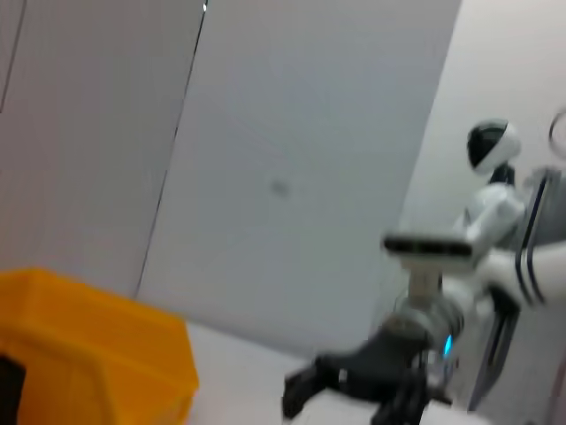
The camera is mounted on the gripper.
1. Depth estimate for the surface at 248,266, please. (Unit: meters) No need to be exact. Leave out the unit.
0.92
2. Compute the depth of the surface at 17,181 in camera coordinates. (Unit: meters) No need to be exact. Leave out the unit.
0.57
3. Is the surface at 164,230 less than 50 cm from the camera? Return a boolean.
false
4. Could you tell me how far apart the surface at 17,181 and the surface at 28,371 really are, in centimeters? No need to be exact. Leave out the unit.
22
